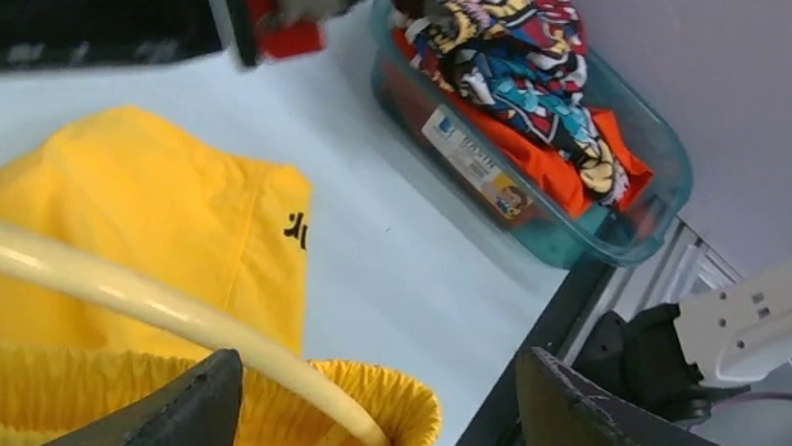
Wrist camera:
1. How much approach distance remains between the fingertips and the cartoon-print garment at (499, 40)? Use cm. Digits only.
40.3
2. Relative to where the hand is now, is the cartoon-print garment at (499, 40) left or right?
right
